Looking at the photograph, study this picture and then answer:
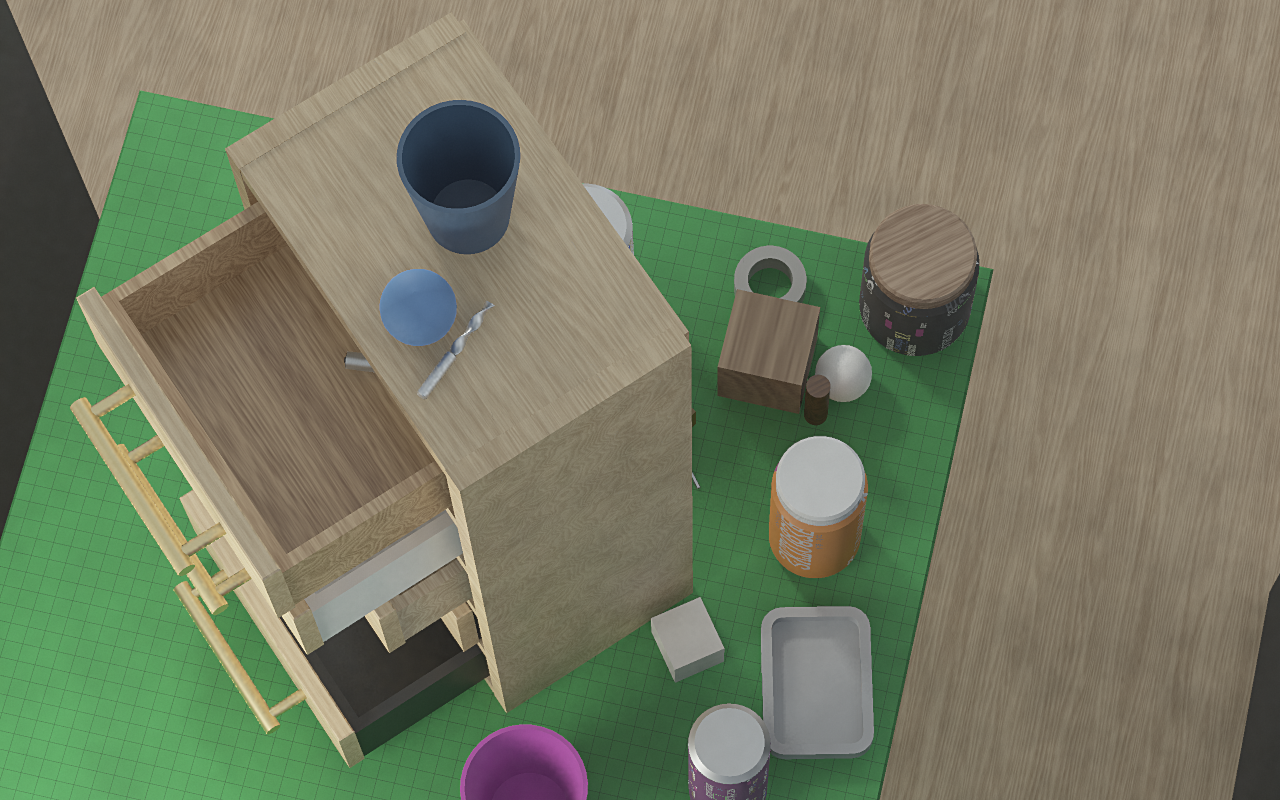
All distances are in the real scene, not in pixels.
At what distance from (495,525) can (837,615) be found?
0.44 m

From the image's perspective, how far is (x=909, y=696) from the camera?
3.00 meters

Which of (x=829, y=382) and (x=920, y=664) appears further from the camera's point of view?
(x=920, y=664)

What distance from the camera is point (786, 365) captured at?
7.775 ft

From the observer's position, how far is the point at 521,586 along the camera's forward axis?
211.6 centimetres

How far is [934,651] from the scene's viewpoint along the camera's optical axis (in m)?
3.01

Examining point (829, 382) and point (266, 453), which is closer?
point (266, 453)

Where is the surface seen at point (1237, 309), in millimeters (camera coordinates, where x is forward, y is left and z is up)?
(3111, -541, 82)

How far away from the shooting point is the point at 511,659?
224.3 centimetres

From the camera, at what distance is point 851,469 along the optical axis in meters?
2.27

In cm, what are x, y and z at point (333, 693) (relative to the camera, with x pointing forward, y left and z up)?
(227.7, 20.3, -19.5)

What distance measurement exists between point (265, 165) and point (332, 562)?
0.23 meters

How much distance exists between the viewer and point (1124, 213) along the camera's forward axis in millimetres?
3144

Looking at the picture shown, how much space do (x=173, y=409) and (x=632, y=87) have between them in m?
1.32

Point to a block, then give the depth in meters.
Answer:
(687,639), 2.332 meters

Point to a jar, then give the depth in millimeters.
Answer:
(817,507), 2260 millimeters

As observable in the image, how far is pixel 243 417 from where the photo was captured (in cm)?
200.5

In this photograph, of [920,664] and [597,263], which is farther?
[920,664]

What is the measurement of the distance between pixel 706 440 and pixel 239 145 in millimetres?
557
